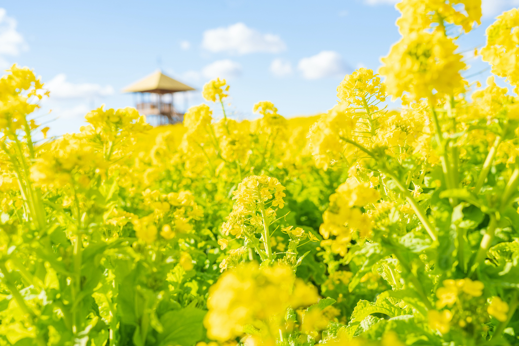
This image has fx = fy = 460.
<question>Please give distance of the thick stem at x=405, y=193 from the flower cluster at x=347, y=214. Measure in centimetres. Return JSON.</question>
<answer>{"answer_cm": 5.7}</answer>
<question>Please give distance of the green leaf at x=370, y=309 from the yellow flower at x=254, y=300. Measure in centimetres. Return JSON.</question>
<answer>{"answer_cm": 20.9}</answer>
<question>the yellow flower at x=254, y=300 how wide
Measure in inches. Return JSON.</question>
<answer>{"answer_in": 2.9}</answer>
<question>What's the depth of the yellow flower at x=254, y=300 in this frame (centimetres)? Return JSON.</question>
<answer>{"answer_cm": 29.1}</answer>
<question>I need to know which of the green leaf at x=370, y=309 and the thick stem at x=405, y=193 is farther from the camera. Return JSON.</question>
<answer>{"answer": "green leaf"}</answer>
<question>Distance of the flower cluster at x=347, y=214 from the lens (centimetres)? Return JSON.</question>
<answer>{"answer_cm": 34.8}</answer>
